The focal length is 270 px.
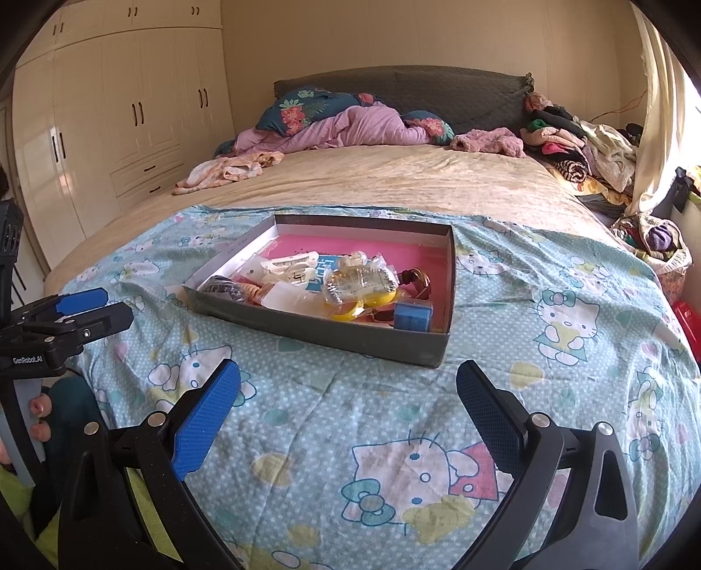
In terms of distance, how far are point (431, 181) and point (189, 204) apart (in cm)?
79.3

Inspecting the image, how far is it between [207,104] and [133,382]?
116.44 inches

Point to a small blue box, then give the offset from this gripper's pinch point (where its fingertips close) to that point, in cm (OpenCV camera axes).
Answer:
(412, 316), offset (5.0, -1.4, 8.1)

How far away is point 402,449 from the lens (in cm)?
16.9

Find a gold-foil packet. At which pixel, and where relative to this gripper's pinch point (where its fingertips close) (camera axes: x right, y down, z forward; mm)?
(361, 283), offset (11, -41, 115)

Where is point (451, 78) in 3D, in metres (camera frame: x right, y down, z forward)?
(0.760, -1.547, 1.431)

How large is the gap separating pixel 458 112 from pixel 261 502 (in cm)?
216.3

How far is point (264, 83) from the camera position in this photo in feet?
6.715

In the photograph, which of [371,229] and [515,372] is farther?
[371,229]

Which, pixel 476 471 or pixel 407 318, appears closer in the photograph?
pixel 476 471

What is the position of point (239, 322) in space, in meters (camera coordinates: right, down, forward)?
(-0.119, 0.037, 0.277)

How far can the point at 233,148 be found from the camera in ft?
4.241

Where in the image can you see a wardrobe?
[109,122]

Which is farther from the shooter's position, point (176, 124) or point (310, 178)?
point (176, 124)

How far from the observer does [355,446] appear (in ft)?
0.578

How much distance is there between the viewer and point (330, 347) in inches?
9.81

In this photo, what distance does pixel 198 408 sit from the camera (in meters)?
0.075

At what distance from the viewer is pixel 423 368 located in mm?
222

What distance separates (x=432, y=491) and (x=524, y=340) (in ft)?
0.552

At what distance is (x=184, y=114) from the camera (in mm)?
1817
